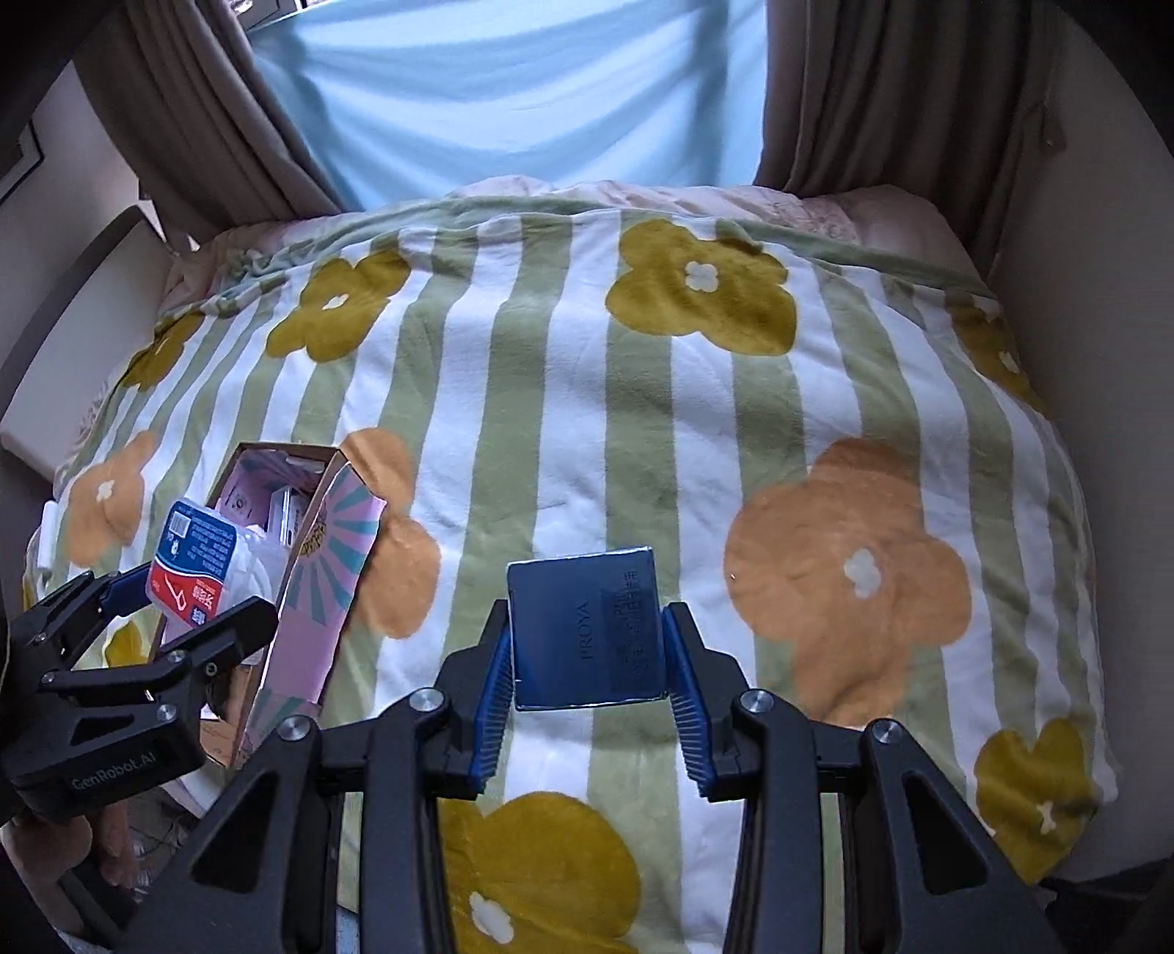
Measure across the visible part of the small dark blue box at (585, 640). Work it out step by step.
True span: about 4.0 cm
Endpoints: (578, 556), (591, 708)
Span in pixels = sqrt((591 - 578)^2 + (708 - 556)^2) = 153 px
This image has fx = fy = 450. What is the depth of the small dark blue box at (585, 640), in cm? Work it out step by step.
Distance from the camera = focal length * true span / span in pixels = 450 * 4.0 / 153 = 11.8 cm
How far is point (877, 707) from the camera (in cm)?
30.9
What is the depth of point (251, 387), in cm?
52.5
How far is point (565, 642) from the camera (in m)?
0.111
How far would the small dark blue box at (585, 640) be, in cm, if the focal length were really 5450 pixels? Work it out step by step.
Distance from the camera = focal length * true span / span in pixels = 5450 * 4.0 / 153 = 142.5 cm
